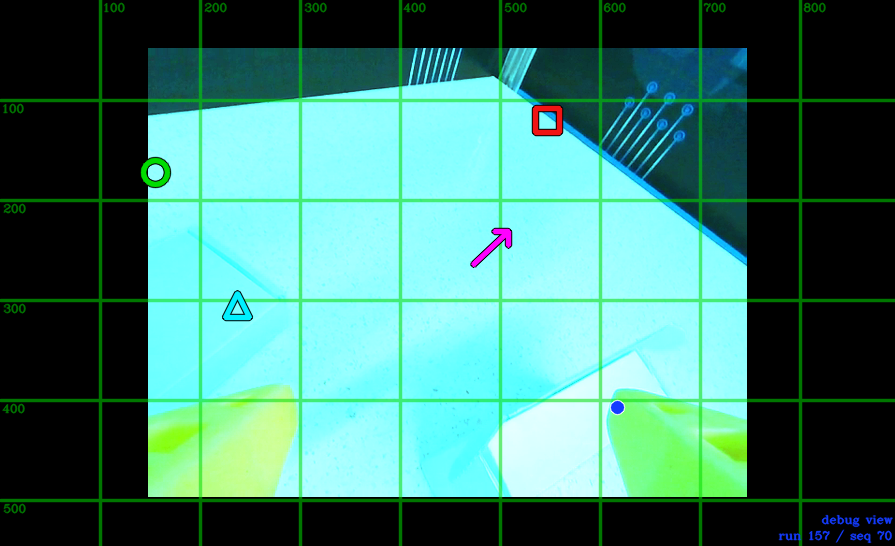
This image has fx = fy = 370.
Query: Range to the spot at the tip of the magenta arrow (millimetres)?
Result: 478
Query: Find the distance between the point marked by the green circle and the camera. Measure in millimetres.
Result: 369
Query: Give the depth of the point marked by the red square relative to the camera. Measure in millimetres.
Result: 732
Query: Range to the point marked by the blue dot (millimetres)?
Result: 89
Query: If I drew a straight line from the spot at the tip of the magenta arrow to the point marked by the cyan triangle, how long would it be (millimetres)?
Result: 326
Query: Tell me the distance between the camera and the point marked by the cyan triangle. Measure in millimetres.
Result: 266
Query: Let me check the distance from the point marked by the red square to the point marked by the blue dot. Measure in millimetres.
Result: 745
